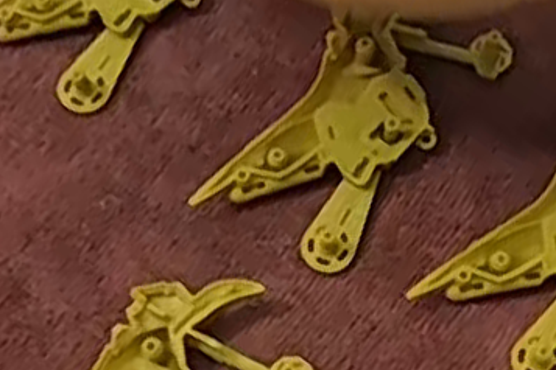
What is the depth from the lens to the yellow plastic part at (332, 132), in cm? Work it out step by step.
Edges: (496, 30), (306, 265)
Physical span parallel to the image plane ≈ 9.4 cm
Span in pixels = √((496 − 306)² + (265 − 30)²) = 302 px
Focal length ≈ 1030 px
Distance from the camera = focal length × physical span ÷ span in pixels = 1030 × 9.4 ÷ 302 = 32.1 cm
